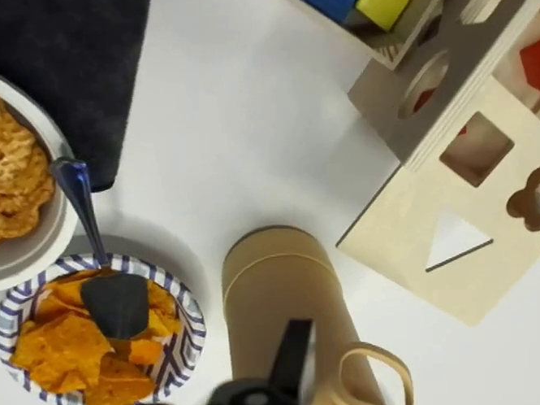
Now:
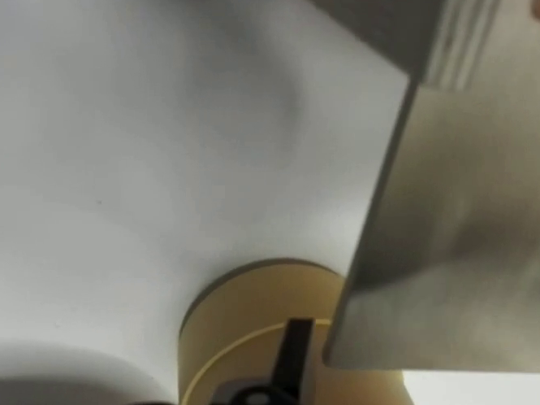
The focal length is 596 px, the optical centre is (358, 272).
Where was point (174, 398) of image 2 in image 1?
[207, 287]
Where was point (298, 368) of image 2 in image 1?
on the gripper
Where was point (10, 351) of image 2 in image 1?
[143, 227]
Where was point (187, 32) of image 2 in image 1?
[301, 108]
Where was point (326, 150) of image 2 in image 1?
[339, 182]
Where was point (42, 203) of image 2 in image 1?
[201, 159]
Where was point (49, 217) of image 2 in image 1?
[200, 166]
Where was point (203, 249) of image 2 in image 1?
[261, 208]
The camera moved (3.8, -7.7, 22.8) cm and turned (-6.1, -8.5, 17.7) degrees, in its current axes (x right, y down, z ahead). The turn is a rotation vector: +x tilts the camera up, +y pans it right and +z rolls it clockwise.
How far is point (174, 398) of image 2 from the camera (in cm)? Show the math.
Same point in image 1: (207, 287)
Lens distortion: small
Corrected for the turn = (207, 287) rotated by (6.1, 8.5, -17.7) degrees = (299, 256)
Disparity in y = 256 − 398 = -142 px
Pixels from centre = 256 − 272 = -16 px
Depth = (focal length × move down − pixels from centre × move ahead) / disparity = (596 × (-7.7) − (-16) × 22.8) / (-142) = (-4589.2 − (-364.8)) / (-142) = -4224.4 / (-142) = 29.7 cm
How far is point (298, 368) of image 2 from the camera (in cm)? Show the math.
Same point in image 1: it moves with the camera, so can't triangulate
Estimated depth ≈ 12.9 cm
